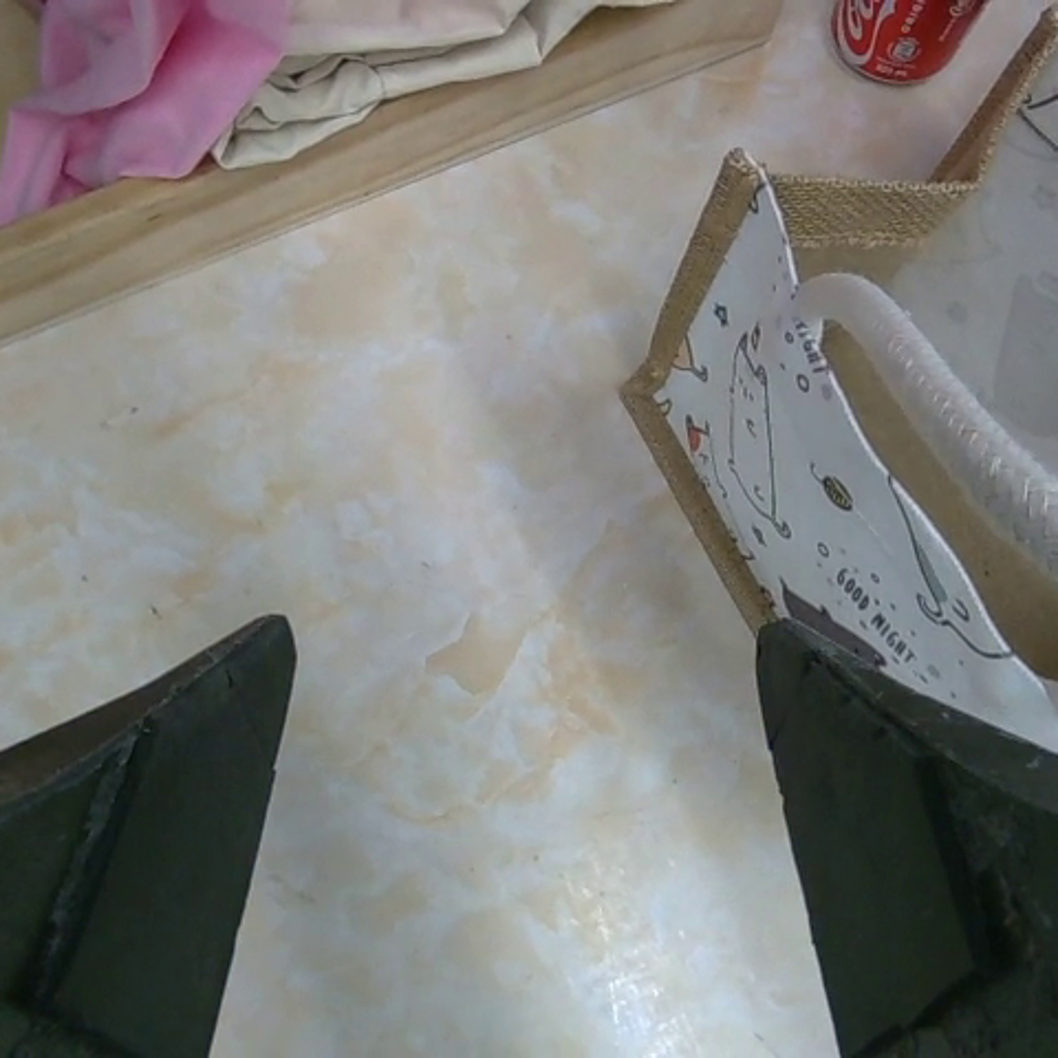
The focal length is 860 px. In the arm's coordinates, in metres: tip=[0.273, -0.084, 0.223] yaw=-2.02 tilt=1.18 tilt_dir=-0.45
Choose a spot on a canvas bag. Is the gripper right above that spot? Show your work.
Canvas bag: at (898, 600)
Going straight down, the gripper lands at: (533, 733)
Offset right in the picture: about 0.101 m
Offset up in the picture: about 0.026 m
Picture right, in the arm's axes = (cos(yaw), sin(yaw)) = (cos(-2.02), sin(-2.02)) = (-0.434, -0.901)
Picture up, in the arm's axes = (-sin(yaw), cos(yaw)) = (0.901, -0.434)
Move = offset right * picture right + offset up * picture up = 0.101 * (-0.434, -0.901) + 0.026 * (0.901, -0.434) = (-0.020, -0.102) m
Goal = tip + move = (0.273, -0.084) + (-0.020, -0.102) = (0.253, -0.186) m
Length of the move = sqrt((-0.020)^2 + (-0.102)^2) = 0.104 m
Lined up (within 0.02 m)? 0.104 >= 0.02, so no
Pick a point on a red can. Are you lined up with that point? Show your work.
Red can: at (898, 42)
Going straight down, the gripper lands at: (533, 733)
Offset right in the picture: about 0.172 m
Offset up in the picture: about 0.315 m
Picture right, in the arm's axes = (cos(yaw), sin(yaw)) = (cos(-2.02), sin(-2.02)) = (-0.434, -0.901)
Picture up, in the arm's axes = (-sin(yaw), cos(yaw)) = (0.901, -0.434)
Move = offset right * picture right + offset up * picture up = 0.172 * (-0.434, -0.901) + 0.315 * (0.901, -0.434) = (0.209, -0.292) m
Goal = tip + move = (0.273, -0.084) + (0.209, -0.292) = (0.482, -0.376) m
Length of the move = sqrt(0.209^2 + (-0.292)^2) = 0.359 m
Lined up (within 0.02 m)? 0.359 >= 0.02, so no
